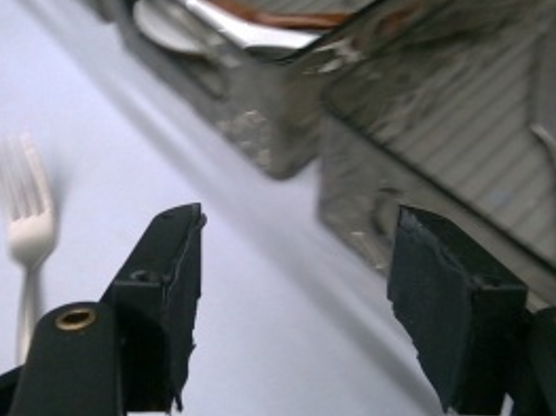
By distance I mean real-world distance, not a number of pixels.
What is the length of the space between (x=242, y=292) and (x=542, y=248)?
5.22 inches

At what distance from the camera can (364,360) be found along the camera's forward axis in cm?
18.3

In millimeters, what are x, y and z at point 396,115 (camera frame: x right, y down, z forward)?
(61, -48, 241)

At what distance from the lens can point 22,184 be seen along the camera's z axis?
0.231 meters

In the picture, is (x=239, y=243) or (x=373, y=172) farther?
(x=239, y=243)

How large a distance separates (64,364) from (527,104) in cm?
25.7

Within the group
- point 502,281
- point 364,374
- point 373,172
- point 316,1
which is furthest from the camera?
point 316,1

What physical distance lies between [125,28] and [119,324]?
0.230m

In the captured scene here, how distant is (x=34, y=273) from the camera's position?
0.204m

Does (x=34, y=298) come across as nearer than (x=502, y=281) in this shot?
No

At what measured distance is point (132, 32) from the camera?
25.1 cm

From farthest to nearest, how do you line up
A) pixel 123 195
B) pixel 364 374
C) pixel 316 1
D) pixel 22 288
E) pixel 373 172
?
pixel 316 1
pixel 123 195
pixel 22 288
pixel 364 374
pixel 373 172

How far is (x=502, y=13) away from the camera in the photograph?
27.2 centimetres

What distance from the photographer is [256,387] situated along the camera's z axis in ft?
0.584

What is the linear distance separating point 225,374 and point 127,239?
78 millimetres

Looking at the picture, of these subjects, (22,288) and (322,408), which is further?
(22,288)

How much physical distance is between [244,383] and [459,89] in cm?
18.9

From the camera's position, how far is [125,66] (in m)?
0.275

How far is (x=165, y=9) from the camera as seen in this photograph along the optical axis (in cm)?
19.6

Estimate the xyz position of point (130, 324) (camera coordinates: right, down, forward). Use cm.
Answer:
(-2.3, 1.8, 7.0)

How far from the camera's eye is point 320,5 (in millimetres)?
298

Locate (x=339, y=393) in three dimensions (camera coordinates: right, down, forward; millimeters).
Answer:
(23, 71, 176)

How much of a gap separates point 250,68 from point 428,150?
4.24 inches
